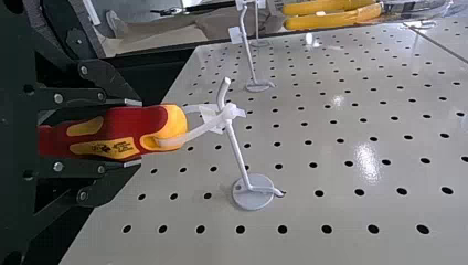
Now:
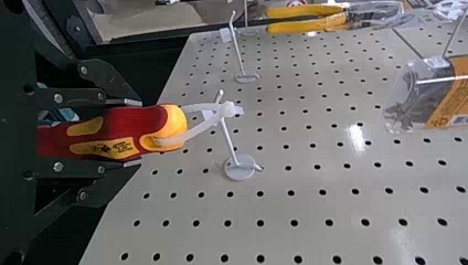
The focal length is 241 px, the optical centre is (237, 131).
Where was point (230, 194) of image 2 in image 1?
[240, 230]
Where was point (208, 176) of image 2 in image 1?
[210, 202]
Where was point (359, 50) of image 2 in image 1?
[388, 56]
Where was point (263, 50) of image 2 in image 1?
[276, 59]
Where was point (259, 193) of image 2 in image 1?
[281, 229]
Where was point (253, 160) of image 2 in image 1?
[270, 182]
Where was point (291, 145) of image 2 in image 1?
[320, 162]
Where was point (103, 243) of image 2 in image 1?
out of view
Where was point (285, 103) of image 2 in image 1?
[307, 113]
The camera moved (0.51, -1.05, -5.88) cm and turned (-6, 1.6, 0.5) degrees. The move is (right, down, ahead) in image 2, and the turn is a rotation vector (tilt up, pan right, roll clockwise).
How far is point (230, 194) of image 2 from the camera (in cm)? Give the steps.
Same point in image 1: (240, 230)
Lens distortion: small
Without the rotation = (240, 230) rotated by (6, -1.6, -0.5) degrees = (234, 202)
Disparity in y = 202 - 194 = 8 px, too small to triangulate
Estimated depth ≈ 23.6 cm
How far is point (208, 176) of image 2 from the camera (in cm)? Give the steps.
Same point in image 1: (210, 202)
Lens distortion: small
Without the rotation = (210, 202) rotated by (6, -1.6, -0.5) degrees = (204, 176)
Disparity in x = 204 - 208 = -4 px, too small to triangulate
Estimated depth ≈ 25.2 cm
